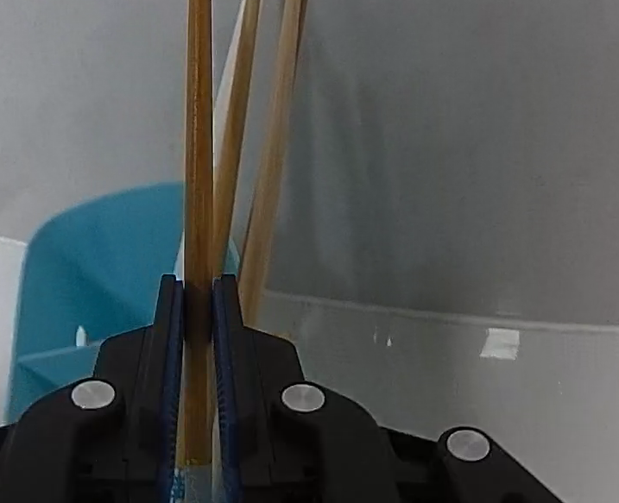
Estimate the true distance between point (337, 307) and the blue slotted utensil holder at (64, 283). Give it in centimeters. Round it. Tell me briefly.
Just about 17cm.
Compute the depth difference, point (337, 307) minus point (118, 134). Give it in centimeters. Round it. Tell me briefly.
Close to 5cm.
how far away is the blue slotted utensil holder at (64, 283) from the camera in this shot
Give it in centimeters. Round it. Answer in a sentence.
I'd estimate 21cm.
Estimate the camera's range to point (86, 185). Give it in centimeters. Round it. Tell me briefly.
Somewhere near 31cm.
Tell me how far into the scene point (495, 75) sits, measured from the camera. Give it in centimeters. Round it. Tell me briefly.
Roughly 19cm from the viewpoint.
